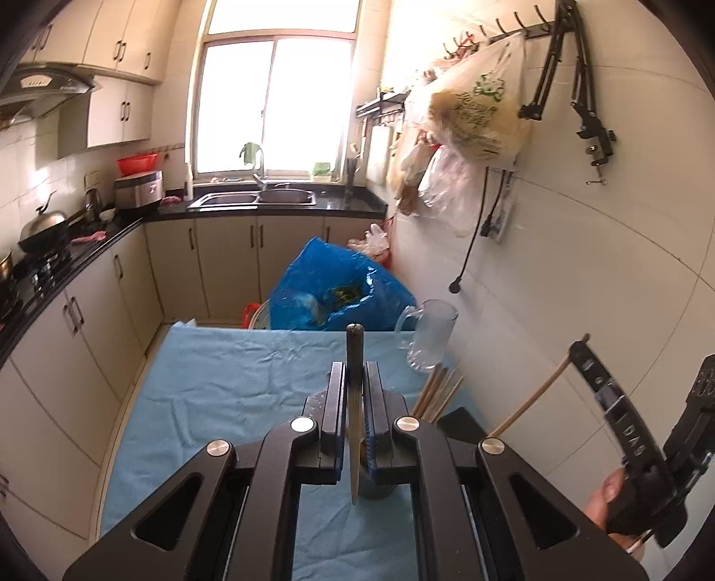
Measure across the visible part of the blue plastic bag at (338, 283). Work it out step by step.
Real size ≈ 41.4 cm
Edges: (276, 283), (403, 285)
Apparent size = √((403 − 276)² + (285 − 283)²) = 127 px
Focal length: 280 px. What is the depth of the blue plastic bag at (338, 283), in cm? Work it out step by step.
Depth = focal length × real size / apparent size = 280 × 41.4 / 127 = 91.3 cm
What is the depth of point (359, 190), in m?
1.858
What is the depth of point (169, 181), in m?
1.562
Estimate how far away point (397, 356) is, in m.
0.637
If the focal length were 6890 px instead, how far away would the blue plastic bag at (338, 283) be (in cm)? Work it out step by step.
Depth = focal length × real size / apparent size = 6890 × 41.4 / 127 = 2246.0 cm
